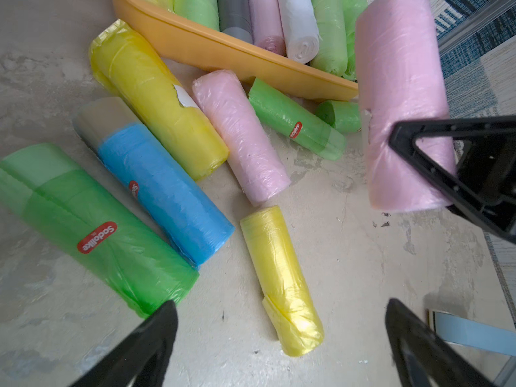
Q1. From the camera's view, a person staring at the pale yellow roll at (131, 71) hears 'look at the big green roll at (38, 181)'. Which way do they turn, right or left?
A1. left

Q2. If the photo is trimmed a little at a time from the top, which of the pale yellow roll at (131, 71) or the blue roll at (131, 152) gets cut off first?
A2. the pale yellow roll

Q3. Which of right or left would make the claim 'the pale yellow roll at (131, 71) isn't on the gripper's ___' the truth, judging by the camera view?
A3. right

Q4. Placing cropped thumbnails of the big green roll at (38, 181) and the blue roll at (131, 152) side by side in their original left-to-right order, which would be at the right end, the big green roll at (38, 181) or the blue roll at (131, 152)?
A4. the blue roll

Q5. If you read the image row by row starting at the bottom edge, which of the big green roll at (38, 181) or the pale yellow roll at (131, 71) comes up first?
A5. the big green roll

